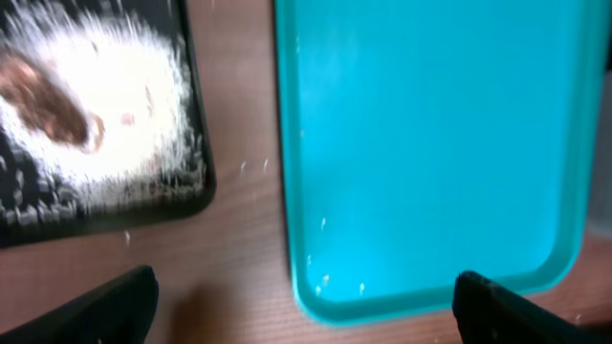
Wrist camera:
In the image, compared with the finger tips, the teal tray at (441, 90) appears higher.
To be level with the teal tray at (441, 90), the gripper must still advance 0.21 metres.
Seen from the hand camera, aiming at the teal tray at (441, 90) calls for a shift up.
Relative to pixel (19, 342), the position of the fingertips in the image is higher.
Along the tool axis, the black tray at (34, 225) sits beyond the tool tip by 0.11 metres.
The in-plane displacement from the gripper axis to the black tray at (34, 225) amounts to 0.20 metres left and 0.06 metres down.
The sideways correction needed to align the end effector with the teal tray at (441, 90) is 0.12 metres right.
